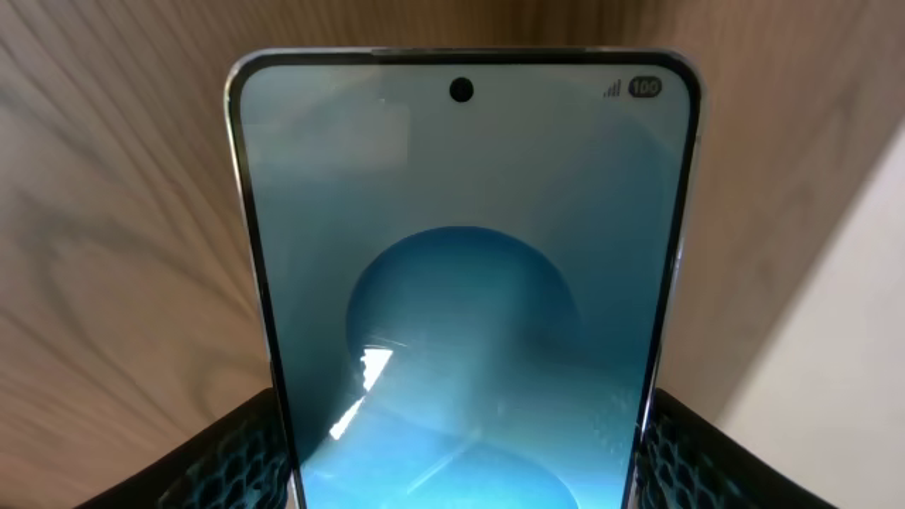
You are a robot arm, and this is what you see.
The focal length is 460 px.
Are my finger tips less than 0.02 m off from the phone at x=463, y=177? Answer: Nope.
